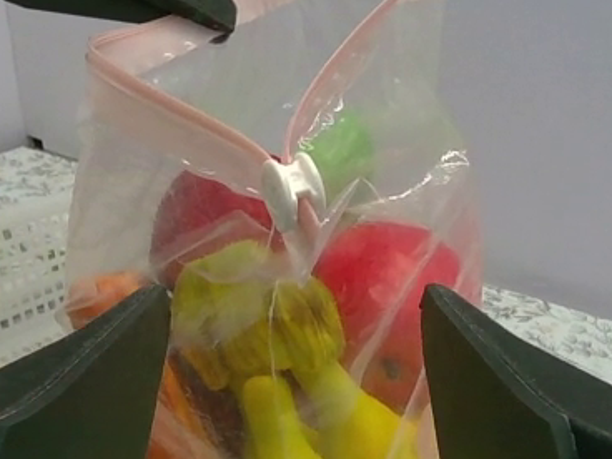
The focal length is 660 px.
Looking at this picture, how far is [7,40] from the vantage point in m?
0.92

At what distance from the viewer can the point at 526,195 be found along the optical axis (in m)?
0.65

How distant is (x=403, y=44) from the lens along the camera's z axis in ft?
0.67

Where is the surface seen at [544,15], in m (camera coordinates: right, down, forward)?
(0.214, -0.191, 0.580)

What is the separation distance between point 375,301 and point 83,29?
78.0cm

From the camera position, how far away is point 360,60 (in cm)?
18.0

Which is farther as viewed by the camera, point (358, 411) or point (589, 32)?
point (589, 32)

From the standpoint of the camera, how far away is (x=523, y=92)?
61.3 centimetres

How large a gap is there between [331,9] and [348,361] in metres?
0.17

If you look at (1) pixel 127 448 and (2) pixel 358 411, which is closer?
(1) pixel 127 448

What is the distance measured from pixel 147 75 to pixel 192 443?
117 millimetres

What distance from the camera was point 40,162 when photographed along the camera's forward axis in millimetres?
898

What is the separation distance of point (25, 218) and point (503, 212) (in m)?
0.45

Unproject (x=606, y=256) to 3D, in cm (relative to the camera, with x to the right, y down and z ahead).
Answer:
(29.0, 2.6, 63.3)

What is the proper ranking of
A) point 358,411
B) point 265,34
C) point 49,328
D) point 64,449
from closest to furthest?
point 64,449 < point 358,411 < point 265,34 < point 49,328

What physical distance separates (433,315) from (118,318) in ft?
0.21

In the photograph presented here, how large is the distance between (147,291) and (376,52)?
0.10m

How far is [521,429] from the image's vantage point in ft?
0.27

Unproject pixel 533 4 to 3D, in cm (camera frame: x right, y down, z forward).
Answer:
(20.4, -20.2, 58.1)

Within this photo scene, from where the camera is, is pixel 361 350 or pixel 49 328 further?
pixel 49 328

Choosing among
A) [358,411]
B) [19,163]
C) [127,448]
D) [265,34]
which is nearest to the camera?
[127,448]

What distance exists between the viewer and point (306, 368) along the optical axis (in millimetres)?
200

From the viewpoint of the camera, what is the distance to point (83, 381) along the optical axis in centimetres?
9.3
